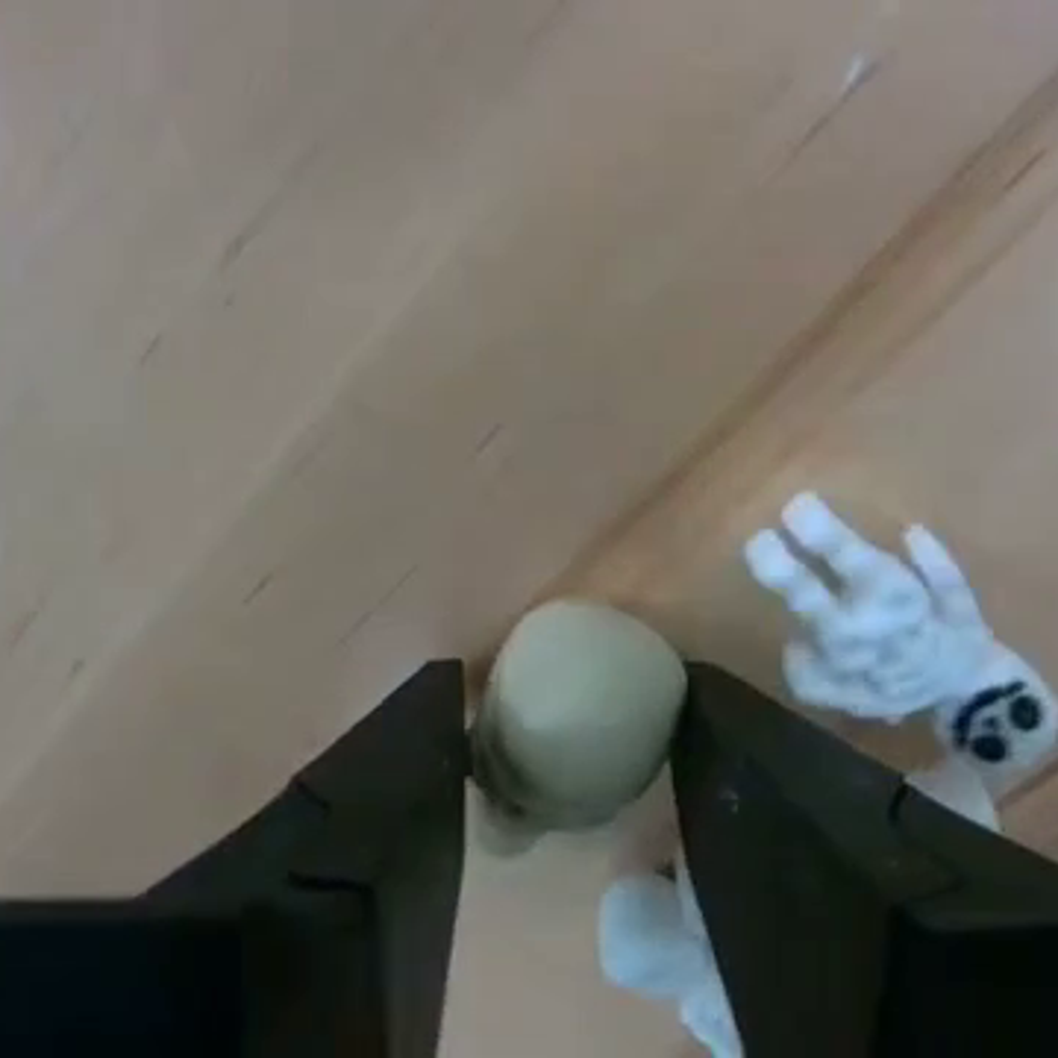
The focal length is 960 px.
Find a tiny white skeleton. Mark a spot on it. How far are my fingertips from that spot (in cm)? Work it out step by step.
Where the fingertips would meet: at (572, 704), depth ~ 11.0 cm
Tiny white skeleton: at (897, 650), depth ~ 9.3 cm
Forward = object depth - fingertip depth = 9.3 - 11.0 = -1.7 cm
Right of the fingertips ~ 3.0 cm
Down from the fingertips ~ -0.8 cm
Straight-line distance = sqrt(forward**2 + right**2 + down**2) = sqrt((-1.7)**2 + 3.0**2 + (-0.8)**2) = 3.5 cm
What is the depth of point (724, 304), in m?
0.092
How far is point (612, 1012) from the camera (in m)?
0.125
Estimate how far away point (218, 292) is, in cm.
9.8
